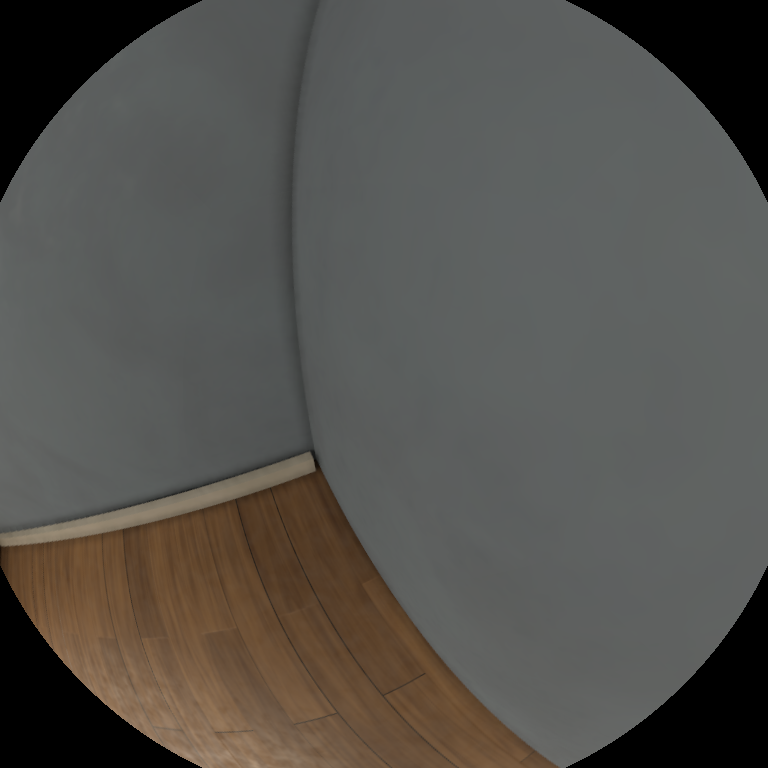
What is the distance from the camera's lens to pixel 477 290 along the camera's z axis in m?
0.115

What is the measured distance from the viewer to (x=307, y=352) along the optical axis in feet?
1.595

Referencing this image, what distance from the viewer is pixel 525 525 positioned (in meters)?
0.120

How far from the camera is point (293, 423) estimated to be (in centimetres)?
69.2

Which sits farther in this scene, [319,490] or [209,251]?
[319,490]

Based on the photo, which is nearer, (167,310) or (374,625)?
(167,310)

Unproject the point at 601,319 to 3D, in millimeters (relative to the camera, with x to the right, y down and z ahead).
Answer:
(78, -23, 66)

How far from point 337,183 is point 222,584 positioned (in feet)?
3.015

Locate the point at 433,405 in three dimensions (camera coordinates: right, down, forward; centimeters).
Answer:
(3.4, 1.5, 17.5)

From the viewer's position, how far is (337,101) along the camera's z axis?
145 mm

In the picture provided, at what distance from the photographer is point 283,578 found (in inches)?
20.90

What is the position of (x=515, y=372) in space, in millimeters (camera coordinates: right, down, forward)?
(62, -5, 109)

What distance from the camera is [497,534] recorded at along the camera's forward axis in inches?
5.65

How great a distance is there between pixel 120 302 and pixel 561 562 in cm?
64.5

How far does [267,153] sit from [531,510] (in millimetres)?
547

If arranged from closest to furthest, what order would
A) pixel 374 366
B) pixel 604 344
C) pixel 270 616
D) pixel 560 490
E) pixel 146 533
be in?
pixel 604 344 → pixel 560 490 → pixel 374 366 → pixel 270 616 → pixel 146 533

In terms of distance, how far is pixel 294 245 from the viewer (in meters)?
0.390

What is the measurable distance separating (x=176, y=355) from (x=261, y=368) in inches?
7.80

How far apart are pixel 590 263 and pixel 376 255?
0.154m

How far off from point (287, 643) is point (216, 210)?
96.4 cm

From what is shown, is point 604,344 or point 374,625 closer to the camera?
point 604,344

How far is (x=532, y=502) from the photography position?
0.114m

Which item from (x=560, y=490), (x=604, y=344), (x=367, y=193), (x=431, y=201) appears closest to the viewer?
(x=604, y=344)
